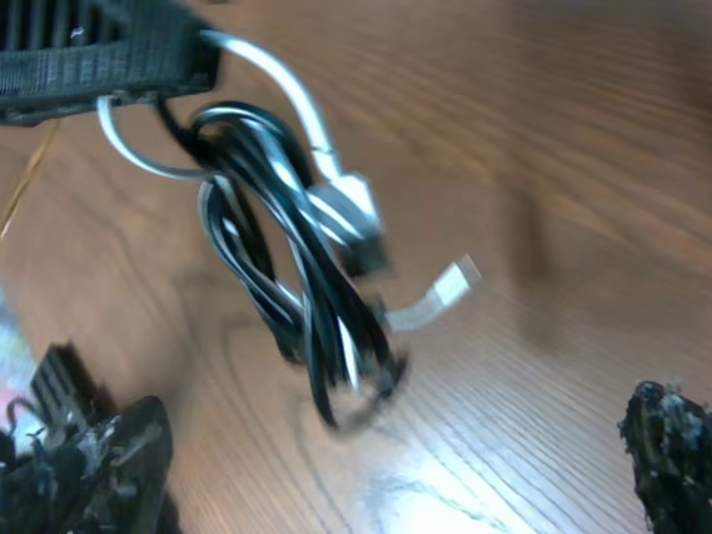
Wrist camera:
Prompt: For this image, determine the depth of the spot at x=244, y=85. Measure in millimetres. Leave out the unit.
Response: 534

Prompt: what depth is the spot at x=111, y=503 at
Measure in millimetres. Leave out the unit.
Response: 87

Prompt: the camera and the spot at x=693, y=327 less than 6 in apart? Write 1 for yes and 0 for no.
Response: 0

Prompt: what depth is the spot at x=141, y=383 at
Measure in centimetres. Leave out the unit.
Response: 51.3

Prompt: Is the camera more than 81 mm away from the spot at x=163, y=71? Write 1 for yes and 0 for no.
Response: 1

